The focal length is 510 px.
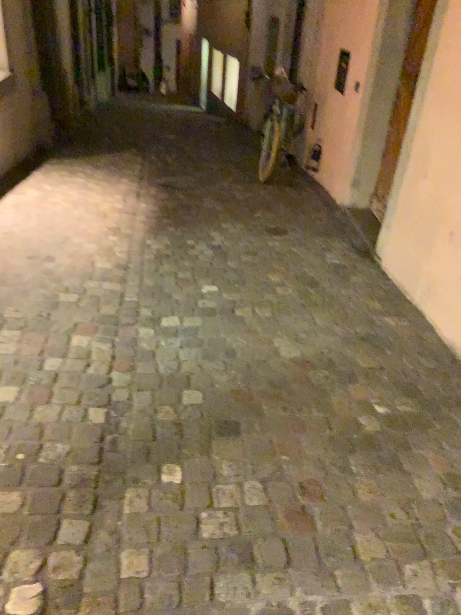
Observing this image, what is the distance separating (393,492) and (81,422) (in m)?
1.10

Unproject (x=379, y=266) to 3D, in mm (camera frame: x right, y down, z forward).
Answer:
(1014, -231, 3420)

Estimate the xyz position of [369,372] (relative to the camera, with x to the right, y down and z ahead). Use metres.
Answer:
(0.62, 0.32, 2.24)

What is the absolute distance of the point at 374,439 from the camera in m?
1.84

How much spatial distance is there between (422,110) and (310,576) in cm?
248

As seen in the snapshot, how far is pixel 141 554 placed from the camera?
1374mm

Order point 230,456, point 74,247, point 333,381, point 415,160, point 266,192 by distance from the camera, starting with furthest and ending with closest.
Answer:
point 266,192
point 74,247
point 415,160
point 333,381
point 230,456

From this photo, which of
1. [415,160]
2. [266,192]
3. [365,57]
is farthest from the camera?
[266,192]

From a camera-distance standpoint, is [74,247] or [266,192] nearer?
[74,247]

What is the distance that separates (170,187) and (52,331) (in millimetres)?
2601

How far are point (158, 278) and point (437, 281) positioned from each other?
1604 millimetres

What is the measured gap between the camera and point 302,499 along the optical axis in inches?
62.0

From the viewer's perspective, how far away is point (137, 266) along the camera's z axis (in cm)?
324

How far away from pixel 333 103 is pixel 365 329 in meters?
2.83

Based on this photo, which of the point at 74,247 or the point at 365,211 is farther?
the point at 365,211

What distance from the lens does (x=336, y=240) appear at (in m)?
3.95

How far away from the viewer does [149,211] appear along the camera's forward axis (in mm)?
4191

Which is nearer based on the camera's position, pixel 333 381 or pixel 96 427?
pixel 96 427

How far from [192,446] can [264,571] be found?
1.73 ft

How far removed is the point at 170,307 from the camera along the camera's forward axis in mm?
2752

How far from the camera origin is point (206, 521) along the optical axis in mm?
1482

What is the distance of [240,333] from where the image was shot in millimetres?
2518

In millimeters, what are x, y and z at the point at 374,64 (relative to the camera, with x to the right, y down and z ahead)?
(1143, -1859, 3984)
